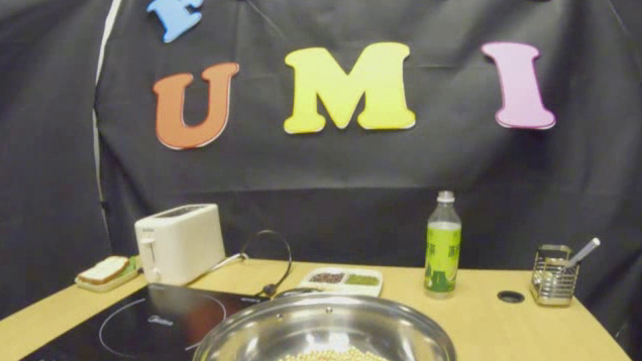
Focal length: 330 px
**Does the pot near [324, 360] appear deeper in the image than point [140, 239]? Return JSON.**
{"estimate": false}

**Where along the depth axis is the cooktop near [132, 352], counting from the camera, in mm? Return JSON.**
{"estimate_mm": 296}

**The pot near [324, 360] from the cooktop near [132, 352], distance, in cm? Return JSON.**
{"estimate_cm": 24.6}

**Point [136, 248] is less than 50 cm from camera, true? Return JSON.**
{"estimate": false}

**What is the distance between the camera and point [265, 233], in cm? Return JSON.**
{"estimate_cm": 89.3}

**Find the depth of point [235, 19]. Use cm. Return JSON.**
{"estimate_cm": 92.9}

